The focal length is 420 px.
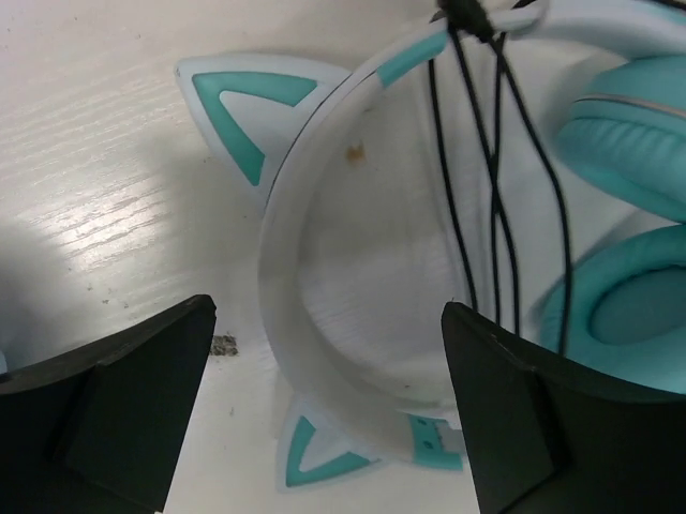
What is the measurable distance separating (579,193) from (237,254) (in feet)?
0.50

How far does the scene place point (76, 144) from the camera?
5.73 inches

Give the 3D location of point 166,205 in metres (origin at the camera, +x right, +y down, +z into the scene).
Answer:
(-0.066, -0.021, 0.157)

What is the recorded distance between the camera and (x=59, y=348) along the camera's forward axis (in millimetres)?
166

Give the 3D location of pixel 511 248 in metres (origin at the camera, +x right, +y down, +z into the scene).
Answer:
(0.077, -0.005, 0.190)

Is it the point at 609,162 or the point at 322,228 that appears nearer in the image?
the point at 609,162

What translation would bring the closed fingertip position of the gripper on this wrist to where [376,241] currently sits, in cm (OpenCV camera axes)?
(2.0, -2.5, 2.8)

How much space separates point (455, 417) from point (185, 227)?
0.517 ft

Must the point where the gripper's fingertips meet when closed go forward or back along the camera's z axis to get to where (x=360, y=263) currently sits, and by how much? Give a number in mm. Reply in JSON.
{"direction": "forward", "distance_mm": 30}

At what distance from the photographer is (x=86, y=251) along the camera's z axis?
0.16 metres

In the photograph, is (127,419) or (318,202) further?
(318,202)

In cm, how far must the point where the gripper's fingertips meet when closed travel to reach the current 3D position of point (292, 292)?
2.2

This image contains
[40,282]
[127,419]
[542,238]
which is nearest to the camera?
[127,419]

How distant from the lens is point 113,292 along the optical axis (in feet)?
0.54

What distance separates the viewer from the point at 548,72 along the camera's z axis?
6.67 inches

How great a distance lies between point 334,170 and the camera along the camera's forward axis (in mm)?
165

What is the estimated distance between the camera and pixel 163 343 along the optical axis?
0.11 m

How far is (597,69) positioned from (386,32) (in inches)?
3.62

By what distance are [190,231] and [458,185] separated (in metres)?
0.11

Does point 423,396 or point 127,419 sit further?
point 423,396

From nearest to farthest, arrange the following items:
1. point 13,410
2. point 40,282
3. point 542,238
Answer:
point 13,410
point 40,282
point 542,238

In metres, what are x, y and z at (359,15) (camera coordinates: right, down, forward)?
(0.006, -0.088, 0.150)

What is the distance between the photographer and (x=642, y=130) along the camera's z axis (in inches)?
4.95

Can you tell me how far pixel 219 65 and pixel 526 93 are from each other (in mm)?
120

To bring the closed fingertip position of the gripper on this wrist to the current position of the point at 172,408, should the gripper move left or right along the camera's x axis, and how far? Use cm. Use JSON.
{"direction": "left", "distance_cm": 4.1}

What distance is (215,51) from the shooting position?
0.14 metres

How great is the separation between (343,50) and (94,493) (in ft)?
0.49
